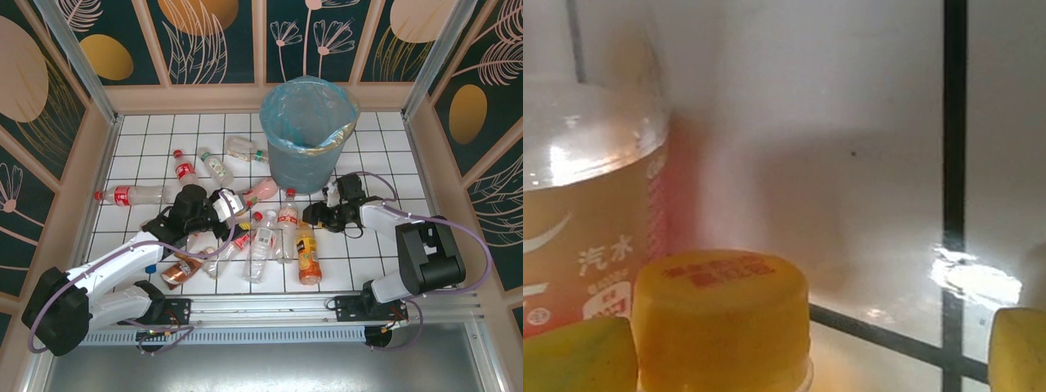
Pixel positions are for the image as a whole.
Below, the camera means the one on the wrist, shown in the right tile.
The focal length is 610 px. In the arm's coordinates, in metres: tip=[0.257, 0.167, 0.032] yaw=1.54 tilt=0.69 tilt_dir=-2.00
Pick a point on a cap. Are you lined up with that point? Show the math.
Cap: pixel (720, 329)
Where the gripper would land if it went straight down: (809, 344)
Offset right in the picture ~ -0.008 m
Offset up in the picture ~ 0.006 m
Picture right, in the arm's axes = (cos(yaw), sin(yaw)) = (cos(1.54), sin(1.54)) = (0.031, 1.000)
Picture up, in the arm's axes = (-sin(yaw), cos(yaw)) = (-1.000, 0.031)
Move = offset right * picture right + offset up * picture up = -0.008 * (0.031, 1.000) + 0.006 * (-1.000, 0.031) = (-0.006, -0.008) m
New position = tip + move = (0.257, 0.167) + (-0.006, -0.008) = (0.251, 0.159) m
Distance to move = sqrt((-0.006)**2 + (-0.008)**2) = 0.010 m
Lined up (within 0.02 m)? 0.010 < 0.02, so yes
